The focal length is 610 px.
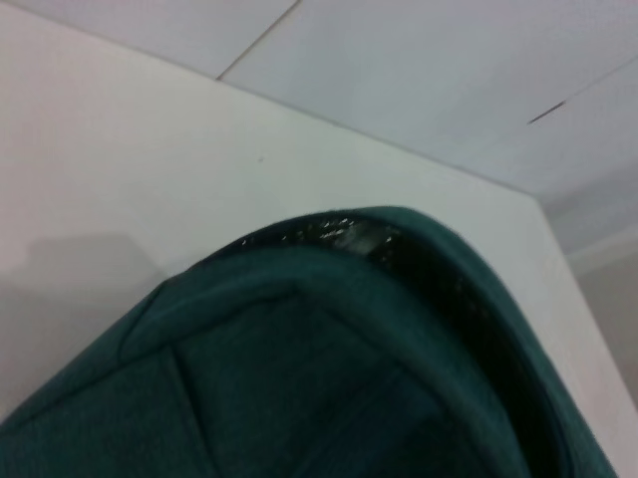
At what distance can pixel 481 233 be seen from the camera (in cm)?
75.1

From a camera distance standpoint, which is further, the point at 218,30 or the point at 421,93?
the point at 421,93

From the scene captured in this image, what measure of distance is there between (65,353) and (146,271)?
7.1 centimetres

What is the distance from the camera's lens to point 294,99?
1.761 feet

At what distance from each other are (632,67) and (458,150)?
196mm

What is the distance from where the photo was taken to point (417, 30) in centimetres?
48.8

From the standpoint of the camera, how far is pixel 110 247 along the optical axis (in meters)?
0.340

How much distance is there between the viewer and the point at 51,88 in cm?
36.0

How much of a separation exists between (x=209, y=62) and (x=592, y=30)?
13.58 inches

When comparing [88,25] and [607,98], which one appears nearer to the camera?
[88,25]

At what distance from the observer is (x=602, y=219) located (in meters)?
1.152

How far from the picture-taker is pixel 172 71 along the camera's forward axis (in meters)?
0.451

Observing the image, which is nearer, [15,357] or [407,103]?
[15,357]

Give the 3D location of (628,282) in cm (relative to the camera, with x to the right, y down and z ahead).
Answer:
(75.0, 9.7, 145.9)

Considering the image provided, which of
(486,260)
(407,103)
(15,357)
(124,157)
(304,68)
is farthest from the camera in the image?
(486,260)

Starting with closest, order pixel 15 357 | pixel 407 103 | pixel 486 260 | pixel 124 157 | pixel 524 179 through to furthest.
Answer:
pixel 15 357 → pixel 124 157 → pixel 407 103 → pixel 486 260 → pixel 524 179

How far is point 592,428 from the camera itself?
73.8cm

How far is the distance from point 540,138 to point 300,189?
1.274 feet

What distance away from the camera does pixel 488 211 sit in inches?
31.46

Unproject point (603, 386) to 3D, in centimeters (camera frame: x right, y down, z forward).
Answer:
(39.4, 19.7, 83.1)

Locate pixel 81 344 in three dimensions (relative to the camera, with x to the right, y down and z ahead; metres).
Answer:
(-0.114, 0.051, 0.302)

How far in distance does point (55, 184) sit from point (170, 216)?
0.074 metres

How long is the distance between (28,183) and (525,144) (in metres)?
0.606
